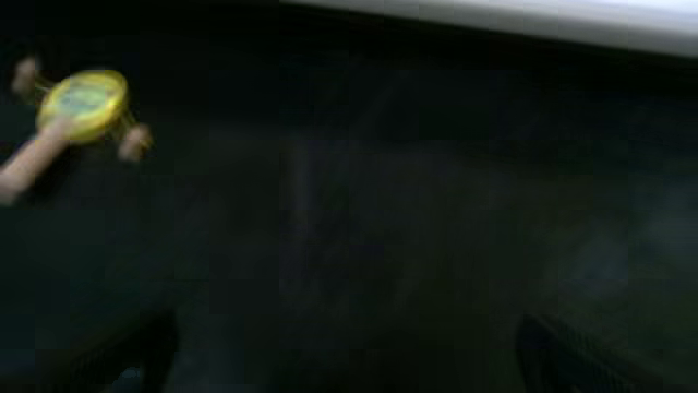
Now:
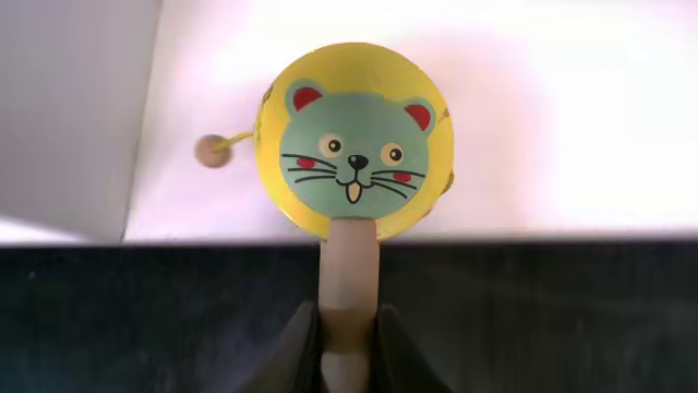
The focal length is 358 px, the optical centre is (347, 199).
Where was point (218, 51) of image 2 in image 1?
out of view
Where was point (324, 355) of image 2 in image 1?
on the gripper
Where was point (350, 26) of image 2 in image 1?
out of view
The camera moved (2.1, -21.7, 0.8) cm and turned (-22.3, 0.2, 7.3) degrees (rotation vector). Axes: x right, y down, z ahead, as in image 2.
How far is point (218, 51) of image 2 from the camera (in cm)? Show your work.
Same point in image 1: out of view, so can't triangulate
Depth by eye ≈ 22.0 cm
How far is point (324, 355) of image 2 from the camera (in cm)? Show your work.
Same point in image 1: it moves with the camera, so can't triangulate
Depth by eye ≈ 8.7 cm
